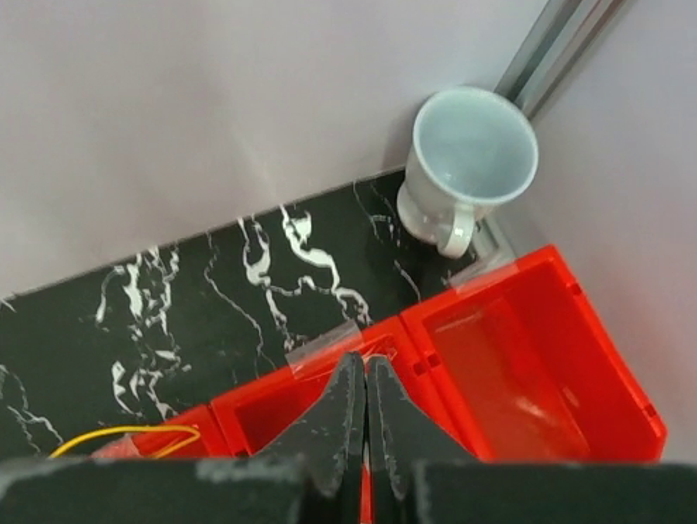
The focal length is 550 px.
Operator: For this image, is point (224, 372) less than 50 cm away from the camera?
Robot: yes
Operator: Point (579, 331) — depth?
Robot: 36.1 cm
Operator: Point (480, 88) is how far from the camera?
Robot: 39.6 cm
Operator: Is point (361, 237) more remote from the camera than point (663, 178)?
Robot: yes
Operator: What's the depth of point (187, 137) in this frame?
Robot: 30.8 cm
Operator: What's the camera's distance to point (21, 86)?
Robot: 23.0 cm
